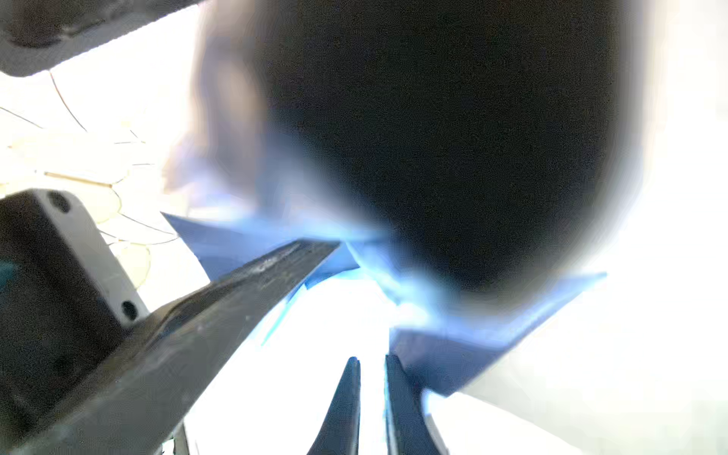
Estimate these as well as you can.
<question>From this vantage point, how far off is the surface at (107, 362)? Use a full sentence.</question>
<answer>The depth of the surface at (107, 362) is 7.3 cm.</answer>
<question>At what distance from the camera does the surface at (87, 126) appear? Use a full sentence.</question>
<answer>The surface at (87, 126) sits 45.3 cm from the camera.</answer>
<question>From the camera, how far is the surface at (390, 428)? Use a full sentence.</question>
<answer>The distance between the lens and the surface at (390, 428) is 6.3 cm.</answer>
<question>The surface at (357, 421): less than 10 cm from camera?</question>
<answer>Yes.</answer>
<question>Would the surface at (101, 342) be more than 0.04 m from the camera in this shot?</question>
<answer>Yes.</answer>
